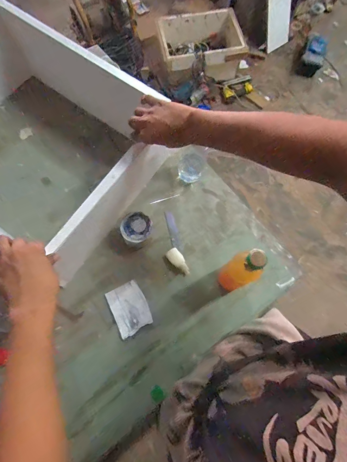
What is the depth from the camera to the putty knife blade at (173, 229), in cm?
66.1
